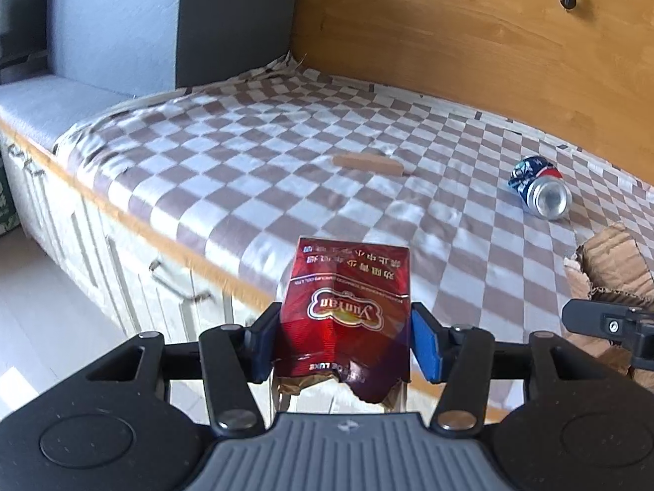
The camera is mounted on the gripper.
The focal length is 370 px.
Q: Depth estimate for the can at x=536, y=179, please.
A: I'd say 17.2 in.
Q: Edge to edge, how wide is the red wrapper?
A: About 1.8 in.
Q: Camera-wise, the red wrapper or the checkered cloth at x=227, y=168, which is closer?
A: The red wrapper, I think.
